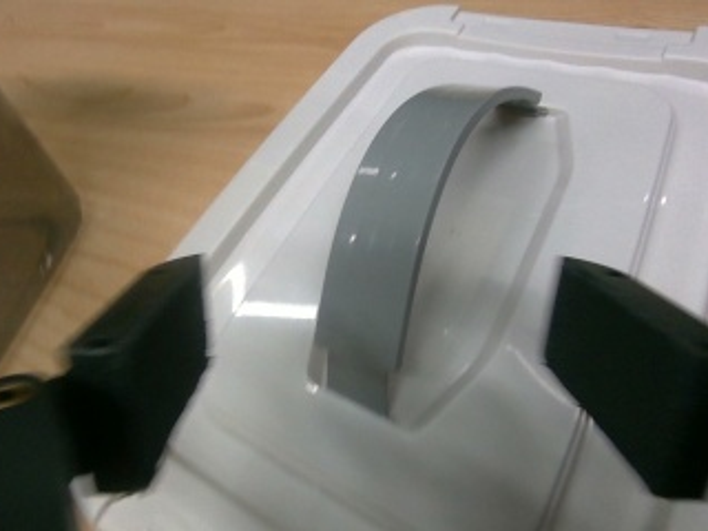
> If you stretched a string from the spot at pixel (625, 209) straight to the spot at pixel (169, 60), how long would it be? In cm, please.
23.6 cm
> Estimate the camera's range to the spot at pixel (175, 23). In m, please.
0.285 m
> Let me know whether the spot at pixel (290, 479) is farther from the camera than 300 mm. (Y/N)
N
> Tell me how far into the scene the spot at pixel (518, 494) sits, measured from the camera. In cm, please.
11.8 cm
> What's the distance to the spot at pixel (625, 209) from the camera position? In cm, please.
15.8 cm
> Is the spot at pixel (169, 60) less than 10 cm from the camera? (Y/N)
N
